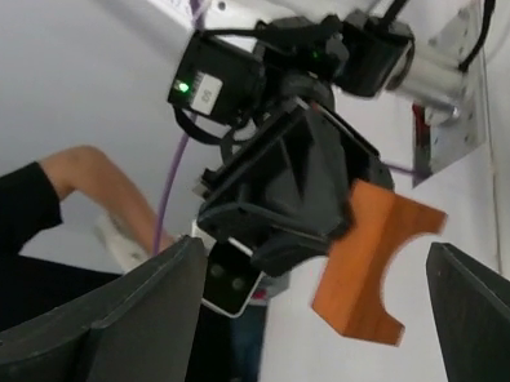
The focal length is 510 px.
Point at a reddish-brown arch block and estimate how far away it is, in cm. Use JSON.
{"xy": [347, 302], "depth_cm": 19.9}
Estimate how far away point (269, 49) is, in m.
0.371
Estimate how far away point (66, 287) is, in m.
0.903
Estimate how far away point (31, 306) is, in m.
0.852
